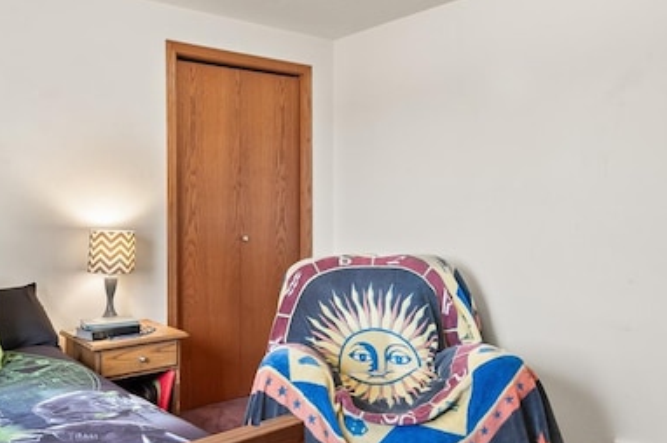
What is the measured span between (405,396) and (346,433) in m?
0.41

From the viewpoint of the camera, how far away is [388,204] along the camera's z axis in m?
3.58

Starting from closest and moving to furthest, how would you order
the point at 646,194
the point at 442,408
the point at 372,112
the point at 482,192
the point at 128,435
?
1. the point at 128,435
2. the point at 442,408
3. the point at 646,194
4. the point at 482,192
5. the point at 372,112

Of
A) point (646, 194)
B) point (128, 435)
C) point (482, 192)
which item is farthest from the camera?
point (482, 192)

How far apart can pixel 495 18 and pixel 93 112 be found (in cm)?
200

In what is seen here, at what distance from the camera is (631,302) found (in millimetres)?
2523

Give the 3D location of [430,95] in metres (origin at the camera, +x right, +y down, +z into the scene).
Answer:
(0.51, -0.67, 3.35)

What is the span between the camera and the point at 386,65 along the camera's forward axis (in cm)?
363

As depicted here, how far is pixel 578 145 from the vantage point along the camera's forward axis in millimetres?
2708

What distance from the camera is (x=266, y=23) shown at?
3.62 meters

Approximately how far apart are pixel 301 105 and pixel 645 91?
2.01 m

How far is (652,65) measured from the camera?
97.7 inches

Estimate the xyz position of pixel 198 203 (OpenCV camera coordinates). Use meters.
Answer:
(-0.77, -0.10, 3.47)

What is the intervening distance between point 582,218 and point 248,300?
1933 millimetres

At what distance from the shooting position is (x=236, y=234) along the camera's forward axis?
3.62 metres

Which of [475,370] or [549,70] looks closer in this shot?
[475,370]

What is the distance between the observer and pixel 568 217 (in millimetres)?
2739

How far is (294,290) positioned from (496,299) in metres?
1.02

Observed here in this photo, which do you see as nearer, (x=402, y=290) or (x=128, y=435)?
(x=128, y=435)

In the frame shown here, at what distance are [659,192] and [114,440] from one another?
216 cm

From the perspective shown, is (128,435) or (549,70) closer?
(128,435)

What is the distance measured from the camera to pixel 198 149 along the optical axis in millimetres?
3482

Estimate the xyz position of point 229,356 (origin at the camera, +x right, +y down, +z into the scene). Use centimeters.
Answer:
(-62, 81, 359)
